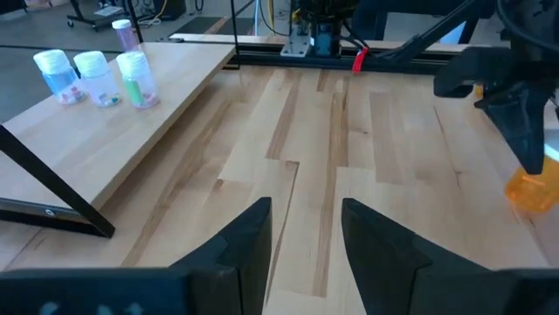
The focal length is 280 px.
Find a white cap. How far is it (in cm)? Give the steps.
Pixel: (51, 59)
Opposite edges: (48, 50), (56, 73)
Size in pixels = √((56 − 48)² + (73 − 50)²) = 24 px
Physical size ≈ 3.0 cm
Depth = focal length × physical size ÷ size in pixels = 280 × 3.0 ÷ 24 = 35.0 cm
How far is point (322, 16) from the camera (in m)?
0.489
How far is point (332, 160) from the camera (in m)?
0.336
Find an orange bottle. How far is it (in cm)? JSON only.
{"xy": [530, 189], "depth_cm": 25.5}
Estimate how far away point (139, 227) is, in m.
0.268
